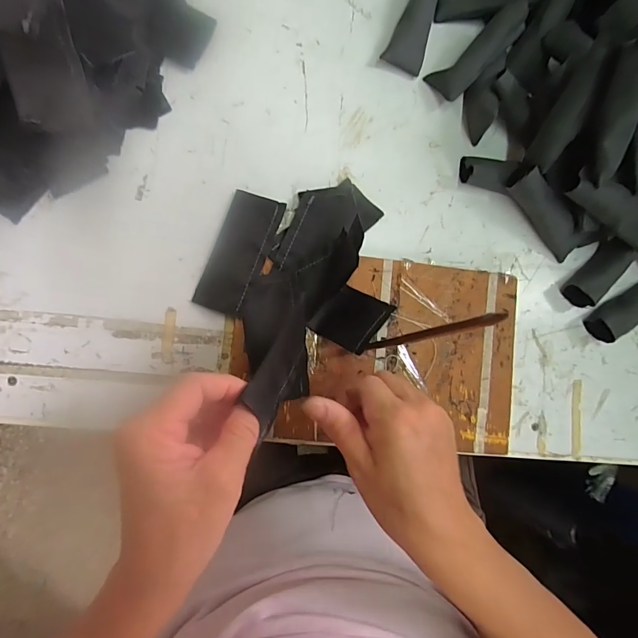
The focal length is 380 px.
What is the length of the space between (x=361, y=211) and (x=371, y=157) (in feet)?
0.208

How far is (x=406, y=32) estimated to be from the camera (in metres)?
0.390

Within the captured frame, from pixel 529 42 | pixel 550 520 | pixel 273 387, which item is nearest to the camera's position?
pixel 273 387

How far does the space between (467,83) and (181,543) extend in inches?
17.89

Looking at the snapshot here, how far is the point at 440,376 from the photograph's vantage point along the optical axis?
36.4cm

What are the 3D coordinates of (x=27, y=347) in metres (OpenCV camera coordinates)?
(-0.259, 0.025, 0.334)

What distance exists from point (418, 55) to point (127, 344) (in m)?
0.409

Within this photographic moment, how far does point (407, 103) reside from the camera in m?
0.397

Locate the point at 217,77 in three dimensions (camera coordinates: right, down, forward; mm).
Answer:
(-100, -239, 374)

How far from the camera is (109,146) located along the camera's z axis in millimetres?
348

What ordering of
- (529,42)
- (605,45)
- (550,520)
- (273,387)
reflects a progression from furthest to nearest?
(550,520)
(529,42)
(605,45)
(273,387)

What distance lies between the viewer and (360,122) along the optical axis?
38.9 cm

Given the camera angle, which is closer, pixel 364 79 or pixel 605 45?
pixel 605 45

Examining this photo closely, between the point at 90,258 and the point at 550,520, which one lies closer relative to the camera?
the point at 90,258

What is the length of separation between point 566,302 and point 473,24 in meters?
0.311

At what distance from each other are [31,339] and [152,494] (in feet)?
0.813

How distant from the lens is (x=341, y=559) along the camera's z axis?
290mm

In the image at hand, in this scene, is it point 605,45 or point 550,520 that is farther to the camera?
point 550,520

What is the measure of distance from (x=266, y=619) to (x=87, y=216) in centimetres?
35.7

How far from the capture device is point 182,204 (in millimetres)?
363

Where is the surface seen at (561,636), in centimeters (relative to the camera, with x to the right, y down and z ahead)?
(14.9, 19.5, 23.2)

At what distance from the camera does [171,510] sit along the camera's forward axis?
174 millimetres

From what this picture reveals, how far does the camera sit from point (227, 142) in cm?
37.2
